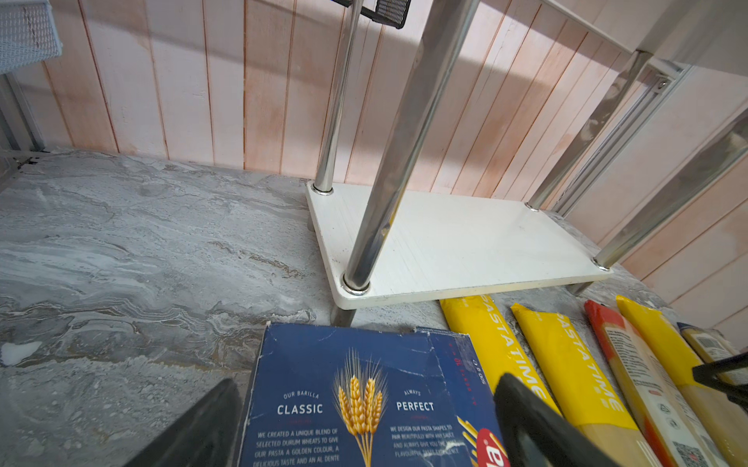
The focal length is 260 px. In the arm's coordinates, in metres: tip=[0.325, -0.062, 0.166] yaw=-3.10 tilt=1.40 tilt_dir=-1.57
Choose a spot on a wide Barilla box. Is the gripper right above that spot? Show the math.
Wide Barilla box: at (354, 397)
Going straight down, the gripper lands at: (328, 461)
Gap right in the picture ≈ 0.013 m
Gap up in the picture ≈ 0.033 m
Picture right, in the arm's axes = (cos(yaw), sin(yaw)) = (cos(-3.10), sin(-3.10)) = (-0.999, -0.042)
Picture up, in the arm's axes = (-sin(yaw), cos(yaw)) = (0.042, -0.999)
Move = gap right × picture right + gap up × picture up = 0.013 × (-0.999, -0.042) + 0.033 × (0.042, -0.999) = (-0.012, -0.034) m
Goal = tip + move = (0.325, -0.062) + (-0.012, -0.034) = (0.313, -0.096) m
Distance to move = √((-0.012)² + (-0.034)²) = 0.036 m
Lined up (within 0.02 m)? 0.036 ≥ 0.02, so no
